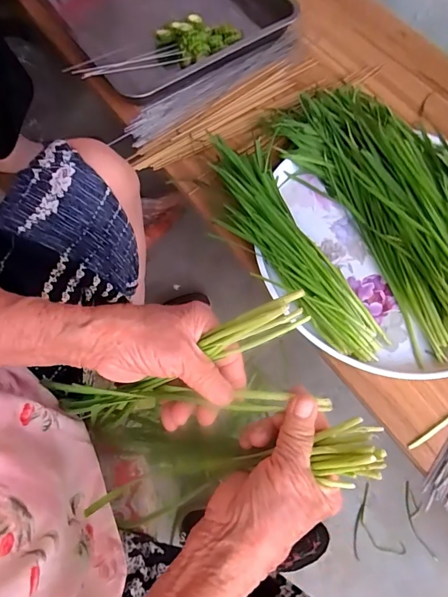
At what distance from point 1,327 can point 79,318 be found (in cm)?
5.0

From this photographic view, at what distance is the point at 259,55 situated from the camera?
2.143 feet

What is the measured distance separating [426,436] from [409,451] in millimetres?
27

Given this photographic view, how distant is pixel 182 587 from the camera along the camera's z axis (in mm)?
253

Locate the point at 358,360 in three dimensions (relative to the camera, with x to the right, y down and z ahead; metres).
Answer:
(0.153, 0.071, 0.461)

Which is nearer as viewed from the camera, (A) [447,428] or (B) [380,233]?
(A) [447,428]

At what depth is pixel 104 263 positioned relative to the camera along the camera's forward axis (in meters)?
0.437

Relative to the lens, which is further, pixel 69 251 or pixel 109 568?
pixel 69 251

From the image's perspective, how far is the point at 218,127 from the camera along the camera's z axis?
597 millimetres

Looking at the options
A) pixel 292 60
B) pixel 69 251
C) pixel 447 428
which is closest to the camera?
pixel 69 251

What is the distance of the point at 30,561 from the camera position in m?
0.240

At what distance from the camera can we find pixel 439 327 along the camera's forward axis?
0.476 metres

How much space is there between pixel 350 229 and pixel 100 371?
1.272 feet

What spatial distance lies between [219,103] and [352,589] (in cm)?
79.8

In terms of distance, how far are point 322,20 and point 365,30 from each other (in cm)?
7.3

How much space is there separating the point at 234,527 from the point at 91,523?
0.161 m

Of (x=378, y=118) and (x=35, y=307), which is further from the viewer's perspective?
(x=378, y=118)

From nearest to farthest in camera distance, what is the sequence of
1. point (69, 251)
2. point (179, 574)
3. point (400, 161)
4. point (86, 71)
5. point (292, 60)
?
1. point (179, 574)
2. point (69, 251)
3. point (400, 161)
4. point (86, 71)
5. point (292, 60)

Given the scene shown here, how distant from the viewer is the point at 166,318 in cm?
28.4

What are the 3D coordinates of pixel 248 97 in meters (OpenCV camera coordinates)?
(0.037, -0.307, 0.620)

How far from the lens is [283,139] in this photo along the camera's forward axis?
0.590m

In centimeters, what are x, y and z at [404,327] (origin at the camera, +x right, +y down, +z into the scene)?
(21.9, 3.5, 49.2)

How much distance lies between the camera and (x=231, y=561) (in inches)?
9.62
